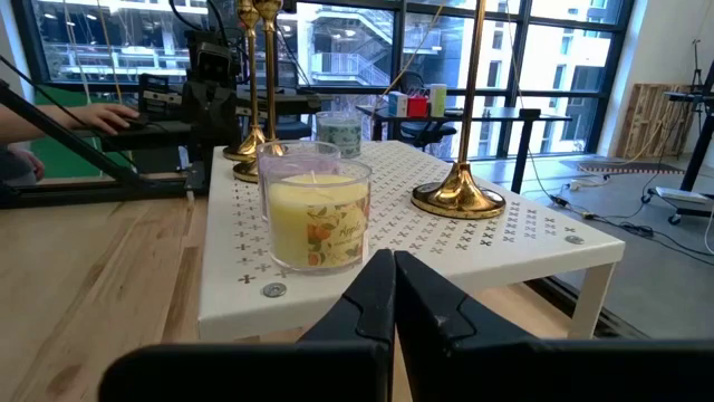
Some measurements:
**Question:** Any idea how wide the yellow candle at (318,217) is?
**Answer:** The yellow candle at (318,217): about 45 millimeters.

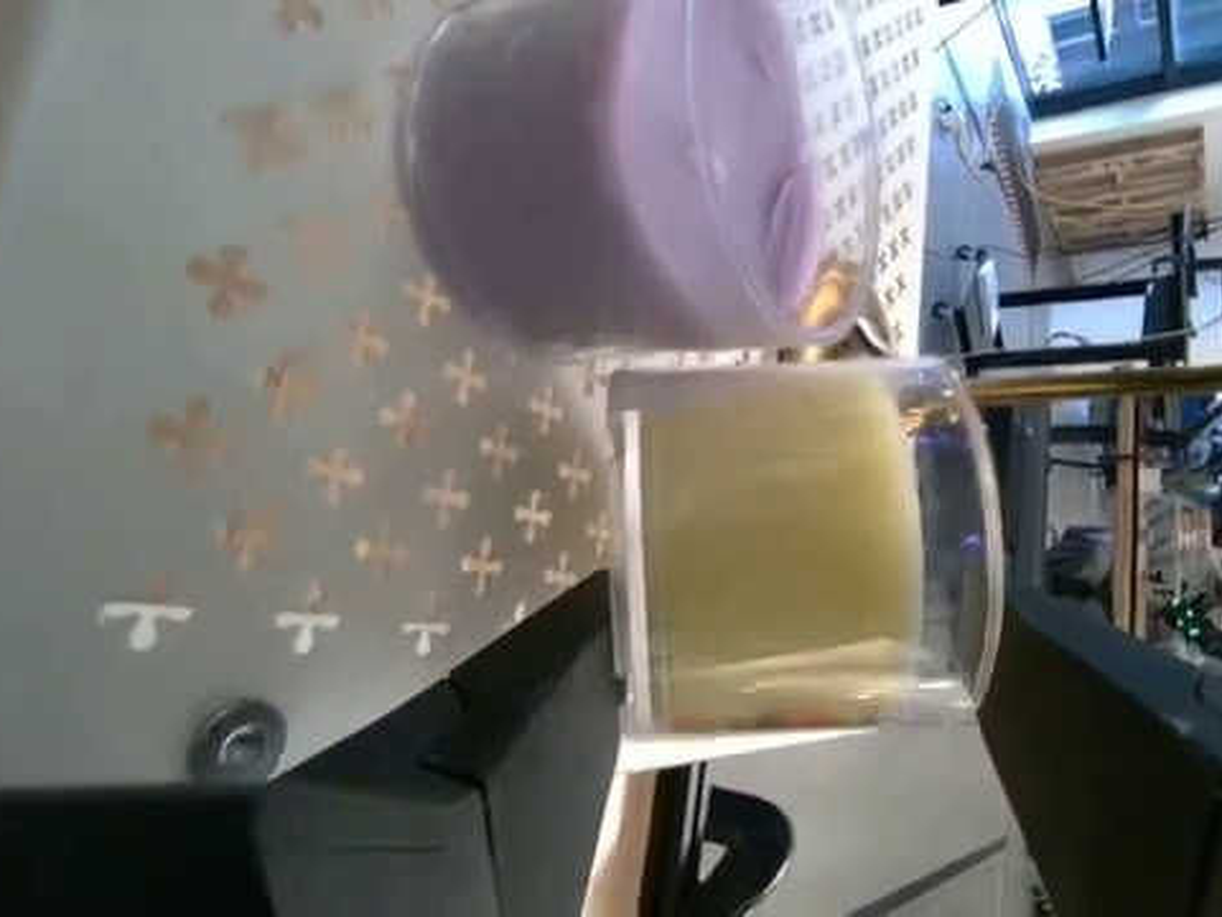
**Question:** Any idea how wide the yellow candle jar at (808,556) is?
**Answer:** The yellow candle jar at (808,556): about 44 millimeters.

